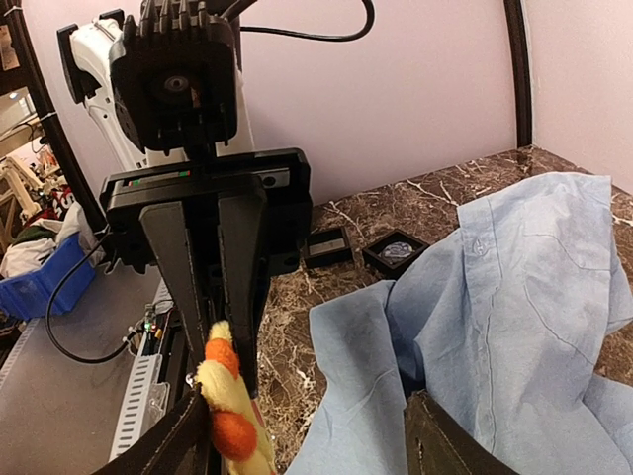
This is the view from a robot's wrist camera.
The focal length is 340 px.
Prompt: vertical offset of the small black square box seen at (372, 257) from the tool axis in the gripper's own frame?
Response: down: 13.1 cm

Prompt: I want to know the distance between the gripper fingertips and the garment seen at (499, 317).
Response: 14.9 cm

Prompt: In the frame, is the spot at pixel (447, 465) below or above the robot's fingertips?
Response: below

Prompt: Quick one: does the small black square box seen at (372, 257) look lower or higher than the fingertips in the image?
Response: higher

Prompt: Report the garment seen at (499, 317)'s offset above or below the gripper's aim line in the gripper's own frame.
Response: down: 3.6 cm

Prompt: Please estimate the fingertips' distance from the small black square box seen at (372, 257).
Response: 37.1 cm

